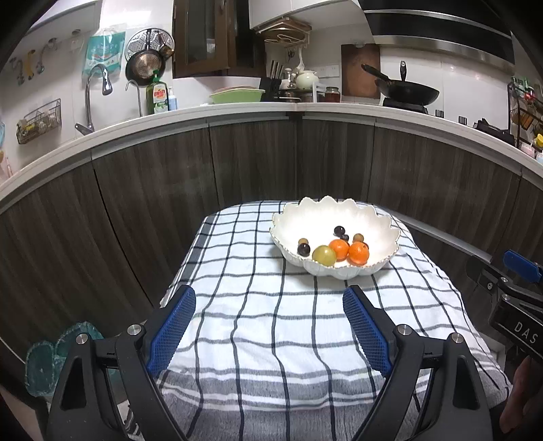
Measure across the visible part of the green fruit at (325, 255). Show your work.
Physical size ~ 4.6 cm
Edges: (314, 250), (336, 260)
Apparent size = sqrt((336 - 314)**2 + (260 - 250)**2) = 24 px
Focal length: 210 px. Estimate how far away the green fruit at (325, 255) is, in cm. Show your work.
Distance from the camera = focal length * physical size / apparent size = 210 * 4.6 / 24 = 40.2 cm
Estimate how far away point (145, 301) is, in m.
0.673
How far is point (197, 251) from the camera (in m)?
0.465
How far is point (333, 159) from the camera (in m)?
0.818
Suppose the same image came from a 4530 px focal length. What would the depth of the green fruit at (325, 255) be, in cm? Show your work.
Distance from the camera = focal length * physical size / apparent size = 4530 * 4.6 / 24 = 868.2 cm
